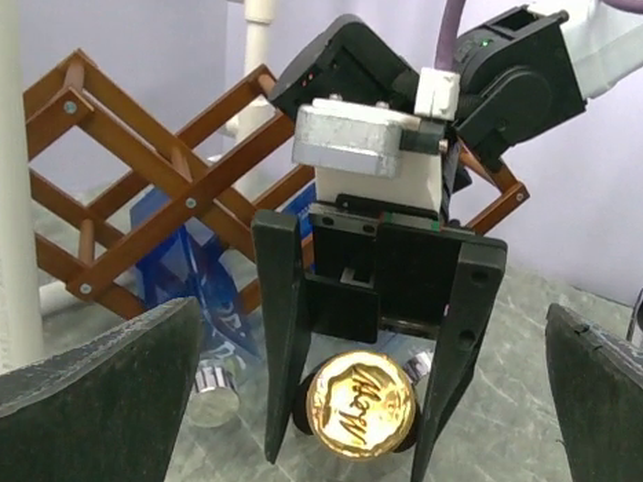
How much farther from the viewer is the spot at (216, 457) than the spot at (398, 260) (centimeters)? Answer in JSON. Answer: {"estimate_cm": 16.2}
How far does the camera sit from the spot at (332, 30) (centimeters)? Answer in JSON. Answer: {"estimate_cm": 32.3}
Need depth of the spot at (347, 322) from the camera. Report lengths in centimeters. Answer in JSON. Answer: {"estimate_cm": 32.1}
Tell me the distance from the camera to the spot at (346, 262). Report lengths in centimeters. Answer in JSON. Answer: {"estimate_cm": 30.7}
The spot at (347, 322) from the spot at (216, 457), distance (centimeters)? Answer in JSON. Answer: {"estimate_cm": 19.3}
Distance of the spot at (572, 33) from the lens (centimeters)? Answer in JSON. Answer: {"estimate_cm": 31.3}
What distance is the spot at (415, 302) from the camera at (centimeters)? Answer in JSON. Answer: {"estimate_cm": 30.4}
